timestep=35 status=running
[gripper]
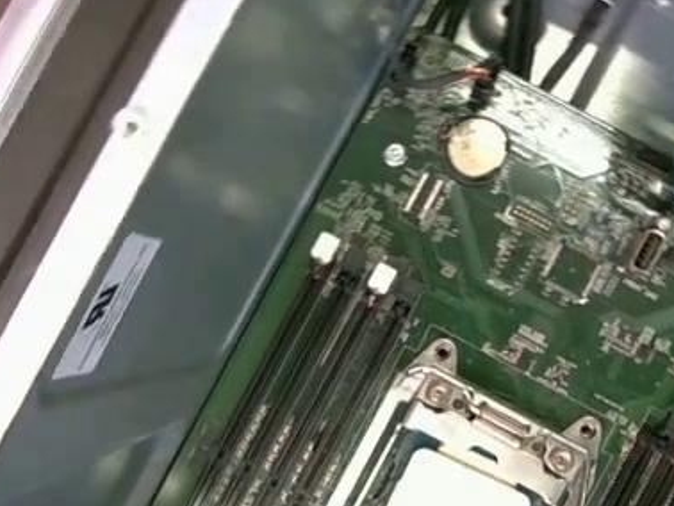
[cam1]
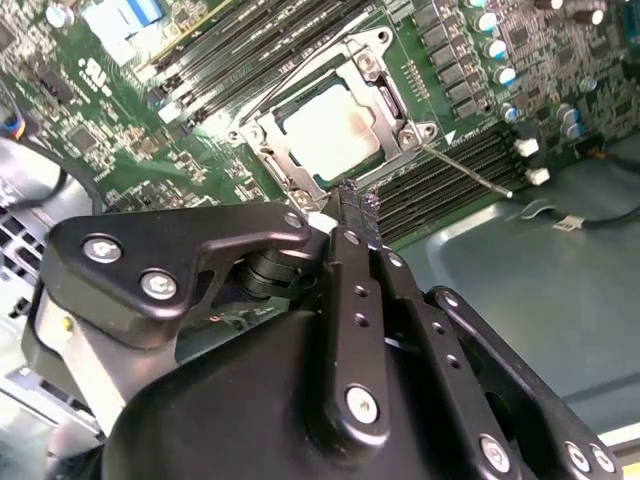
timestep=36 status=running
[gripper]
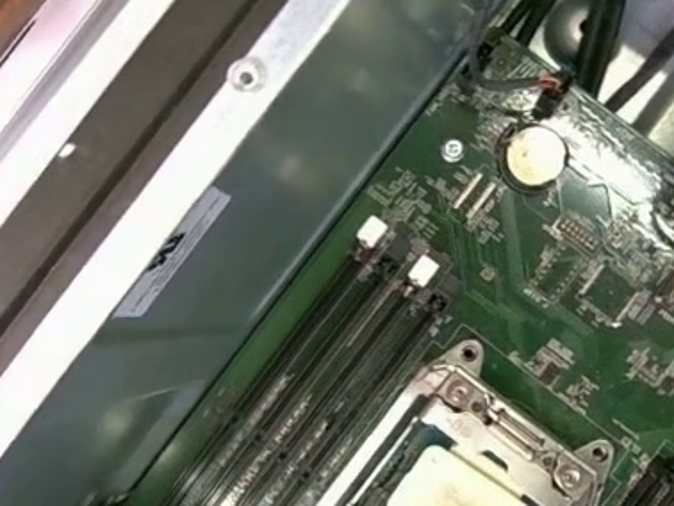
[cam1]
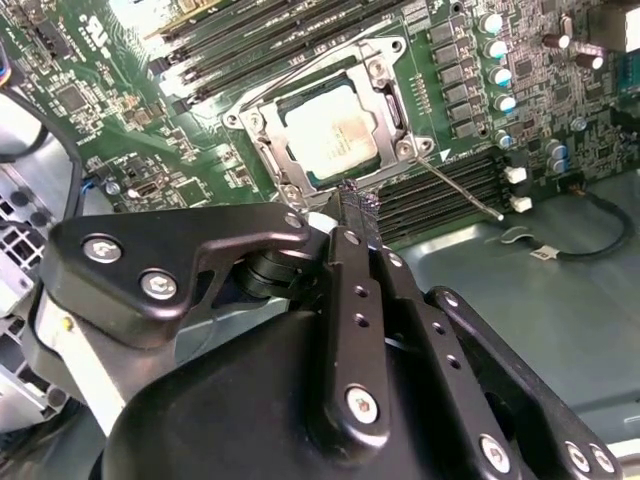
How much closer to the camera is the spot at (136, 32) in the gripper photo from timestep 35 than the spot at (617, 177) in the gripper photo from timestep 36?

13.9 centimetres

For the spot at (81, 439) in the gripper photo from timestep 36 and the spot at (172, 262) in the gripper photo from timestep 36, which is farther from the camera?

the spot at (81, 439) in the gripper photo from timestep 36

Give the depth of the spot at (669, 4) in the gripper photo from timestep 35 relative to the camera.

25.3 centimetres

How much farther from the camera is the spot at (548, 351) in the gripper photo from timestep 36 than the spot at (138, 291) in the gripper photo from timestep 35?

8.7 centimetres

